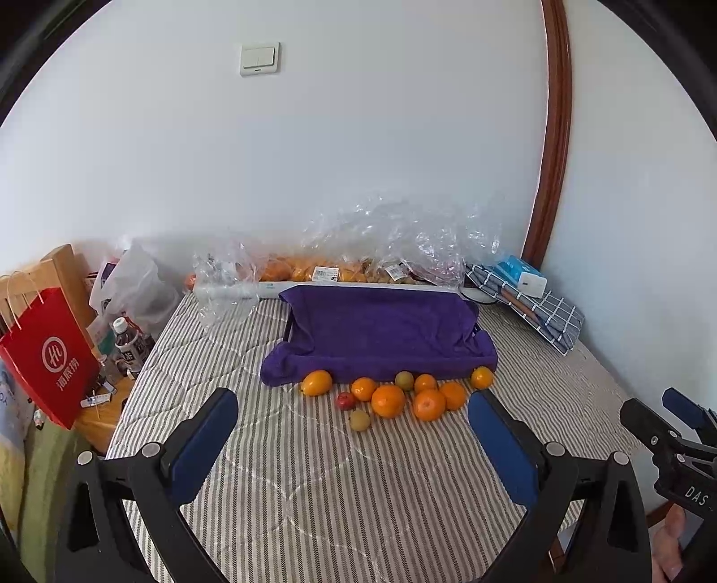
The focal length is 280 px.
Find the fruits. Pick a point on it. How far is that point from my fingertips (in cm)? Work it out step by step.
Where the fingertips would meet: at (354, 382), depth ≈ 13.1 cm
Fruits: at (395, 395), depth ≈ 32.0 cm
Forward = object depth − fingertip depth = 32.0 − 13.1 = 18.9 cm
Right of the fingertips ≈ 4.9 cm
Down from the fingertips ≈ 6.7 cm
Distance = √(forward² + right² + down²) = √(18.9² + 4.9² + 6.7²) = 20.6 cm
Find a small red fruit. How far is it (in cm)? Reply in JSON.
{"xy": [344, 400], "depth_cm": 33.4}
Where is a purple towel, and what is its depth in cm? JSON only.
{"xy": [381, 332], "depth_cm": 47.6}
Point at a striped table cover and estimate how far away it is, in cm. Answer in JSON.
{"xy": [314, 493], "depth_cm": 23.9}
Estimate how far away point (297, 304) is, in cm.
48.2
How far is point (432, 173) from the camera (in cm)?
60.7
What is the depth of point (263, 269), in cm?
55.3
